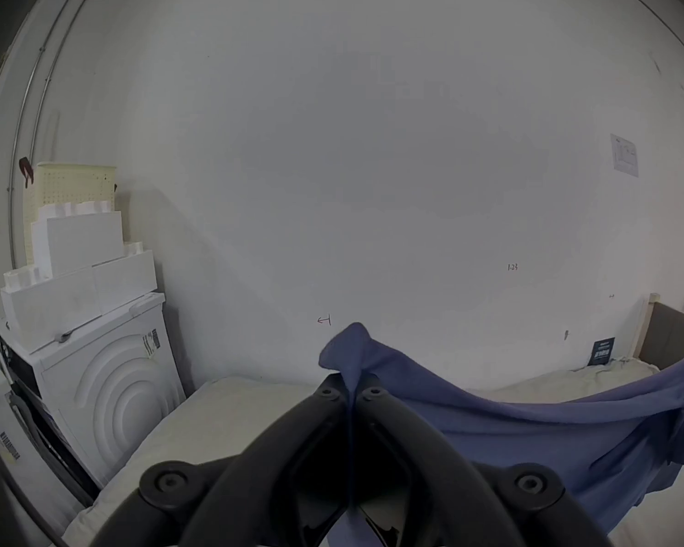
The distance between the lens and the spot at pixel <385, 398> is 8.8 centimetres.
Measured from the camera, the spot at pixel <310, 199> is 82.4 centimetres away.
The range from the camera to the spot at pixel <448, 55> is 64.7 centimetres.
Taking depth into account, the spot at pixel <385, 398> and the spot at pixel <405, 255> are 77.1 centimetres apart.
Going straight from the spot at pixel <375, 57> to the spot at pixel <448, 55> covers 26.4 centimetres.
The direct distance between the spot at pixel <310, 199> and the spot at pixel <476, 66> works out to 78.0 centimetres.
From where the picture was taken, the spot at pixel <451, 97> is about 68.9 centimetres away.
